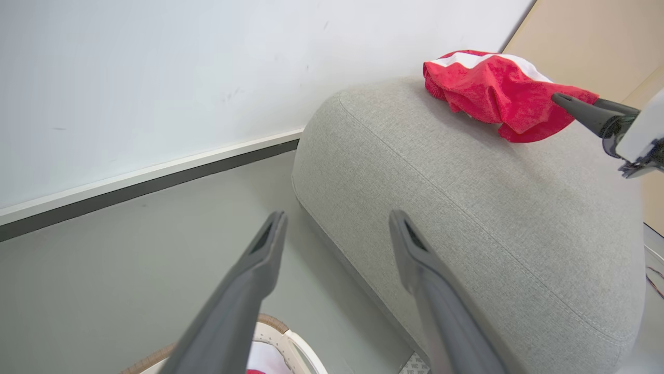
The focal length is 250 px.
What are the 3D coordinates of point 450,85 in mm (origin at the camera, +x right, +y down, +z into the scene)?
(182, -174, 387)

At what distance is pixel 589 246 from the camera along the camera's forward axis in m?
0.300

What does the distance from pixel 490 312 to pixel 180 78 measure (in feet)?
2.005

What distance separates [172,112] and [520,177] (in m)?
0.609

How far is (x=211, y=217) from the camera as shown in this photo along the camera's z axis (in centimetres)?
57.6

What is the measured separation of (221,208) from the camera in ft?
1.970

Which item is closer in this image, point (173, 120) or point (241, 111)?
point (173, 120)

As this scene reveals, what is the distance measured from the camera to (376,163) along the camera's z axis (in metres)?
0.376

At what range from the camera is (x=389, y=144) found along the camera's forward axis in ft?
1.227

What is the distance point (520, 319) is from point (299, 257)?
41.0 centimetres

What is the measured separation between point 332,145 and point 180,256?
374 millimetres

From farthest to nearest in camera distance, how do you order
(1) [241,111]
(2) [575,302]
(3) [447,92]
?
1. (1) [241,111]
2. (3) [447,92]
3. (2) [575,302]

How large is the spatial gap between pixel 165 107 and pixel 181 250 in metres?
0.281

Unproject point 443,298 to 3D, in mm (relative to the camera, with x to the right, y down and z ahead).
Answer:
(30, 27, 69)

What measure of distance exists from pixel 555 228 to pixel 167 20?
62.9cm

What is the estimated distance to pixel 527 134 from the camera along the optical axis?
13.58 inches

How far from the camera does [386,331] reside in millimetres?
517

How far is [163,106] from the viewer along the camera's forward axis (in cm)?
47.1

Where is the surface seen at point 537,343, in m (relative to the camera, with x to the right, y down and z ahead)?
(0.234, 0.166, 0.278)

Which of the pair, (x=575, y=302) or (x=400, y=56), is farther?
(x=400, y=56)

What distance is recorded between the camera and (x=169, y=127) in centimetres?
50.6

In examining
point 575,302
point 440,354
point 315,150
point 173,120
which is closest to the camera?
point 440,354

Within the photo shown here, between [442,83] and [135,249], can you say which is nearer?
[442,83]
